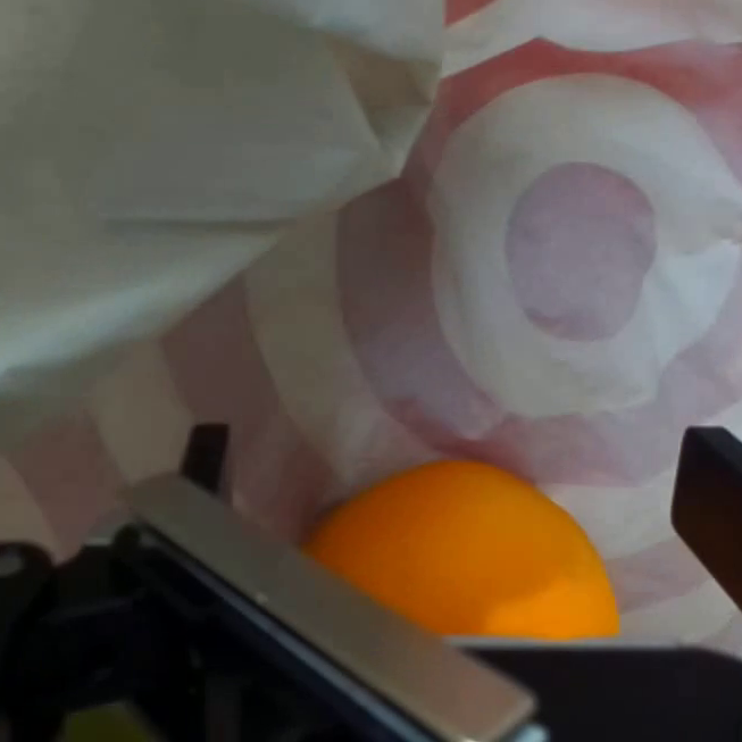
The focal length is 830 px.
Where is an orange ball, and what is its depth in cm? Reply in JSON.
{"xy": [467, 550], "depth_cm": 18.9}
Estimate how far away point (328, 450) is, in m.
0.209
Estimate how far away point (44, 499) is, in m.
0.200
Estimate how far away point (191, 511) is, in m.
0.114
